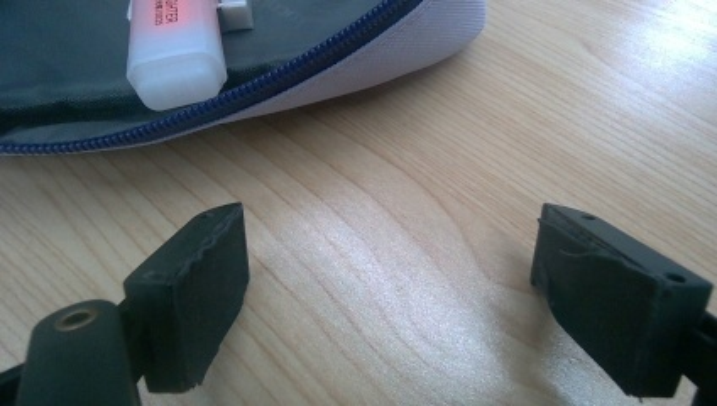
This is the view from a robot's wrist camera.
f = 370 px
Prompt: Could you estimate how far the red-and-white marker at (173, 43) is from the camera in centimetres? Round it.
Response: Depth: 10 centimeters.

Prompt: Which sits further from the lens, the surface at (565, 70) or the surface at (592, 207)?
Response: The surface at (565, 70) is more distant.

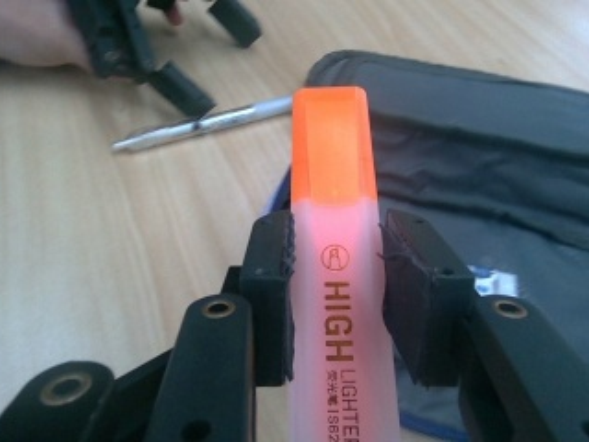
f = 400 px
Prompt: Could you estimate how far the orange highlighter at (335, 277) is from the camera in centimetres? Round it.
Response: Depth: 9 centimeters.

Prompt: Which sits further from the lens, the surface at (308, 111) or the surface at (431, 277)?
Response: The surface at (308, 111) is more distant.

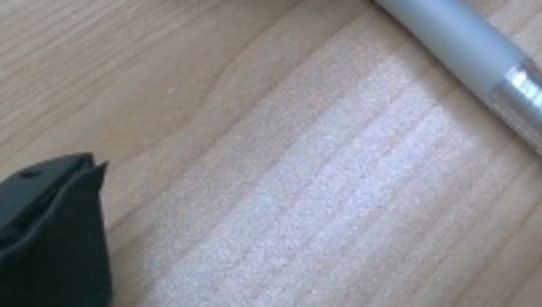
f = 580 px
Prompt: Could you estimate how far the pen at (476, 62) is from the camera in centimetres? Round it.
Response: Depth: 11 centimeters.

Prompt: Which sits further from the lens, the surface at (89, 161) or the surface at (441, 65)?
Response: The surface at (441, 65) is more distant.

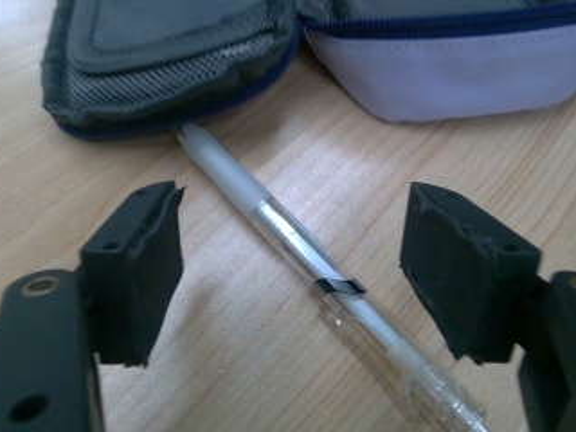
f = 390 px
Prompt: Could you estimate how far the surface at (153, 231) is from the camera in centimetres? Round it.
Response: Depth: 8 centimeters.

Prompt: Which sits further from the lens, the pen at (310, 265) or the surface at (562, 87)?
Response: The surface at (562, 87) is more distant.

